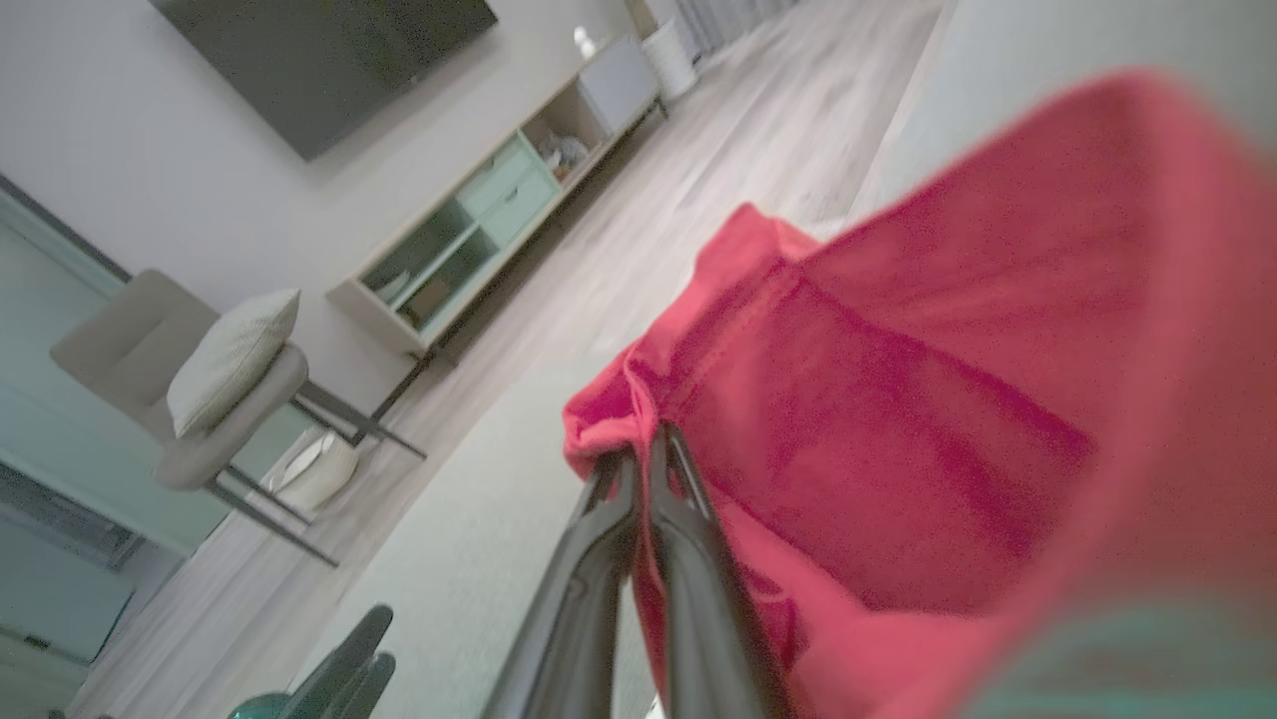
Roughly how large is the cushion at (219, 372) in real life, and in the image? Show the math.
Physical span ≈ 42.8 cm
Endpoints: (175, 432), (282, 290)
Apparent span = √((282 − 175)² + (432 − 290)²) = 178 px
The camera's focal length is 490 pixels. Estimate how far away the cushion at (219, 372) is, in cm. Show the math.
Depth = focal length × physical span ÷ apparent span = 490 × 42.8 ÷ 178 = 117.8 cm
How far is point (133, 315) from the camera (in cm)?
139.1
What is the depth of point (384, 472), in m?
1.696
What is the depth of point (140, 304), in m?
1.398
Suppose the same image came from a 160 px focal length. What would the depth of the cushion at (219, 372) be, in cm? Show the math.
Depth = focal length × physical span ÷ apparent span = 160 × 42.8 ÷ 178 = 38.5 cm
